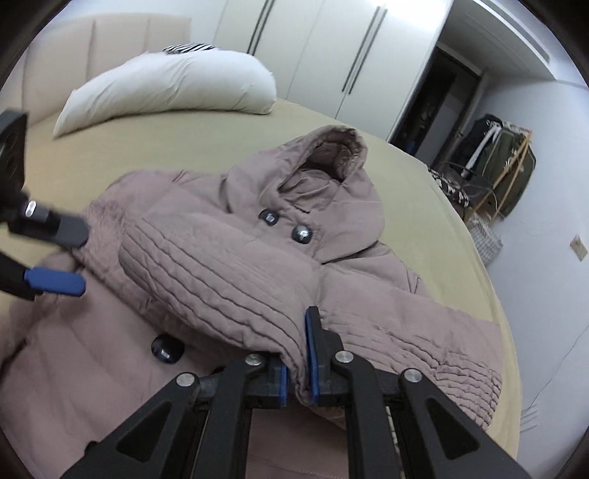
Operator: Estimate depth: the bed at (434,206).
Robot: Approximately 63.2 cm.
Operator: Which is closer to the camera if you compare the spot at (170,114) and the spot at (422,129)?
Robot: The spot at (170,114) is the nearer one.
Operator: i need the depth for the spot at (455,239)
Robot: Roughly 50.8 cm.
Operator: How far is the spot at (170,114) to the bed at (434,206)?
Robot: The distance is about 92.7 cm.
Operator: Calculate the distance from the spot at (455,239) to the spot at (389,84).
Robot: ~168.8 cm
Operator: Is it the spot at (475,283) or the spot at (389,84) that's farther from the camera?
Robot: The spot at (389,84) sits farther back.
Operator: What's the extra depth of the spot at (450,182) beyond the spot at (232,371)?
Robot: by 147.2 cm
